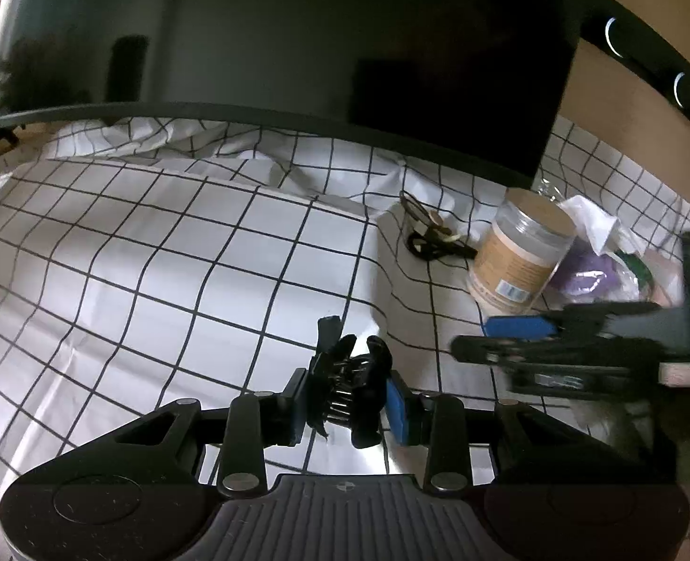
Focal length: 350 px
foreground pick, the spot at pixel (x=577, y=220) vs the spot at pixel (x=170, y=308):
the spot at pixel (x=170, y=308)
white checked cloth (x, y):
(x=155, y=275)
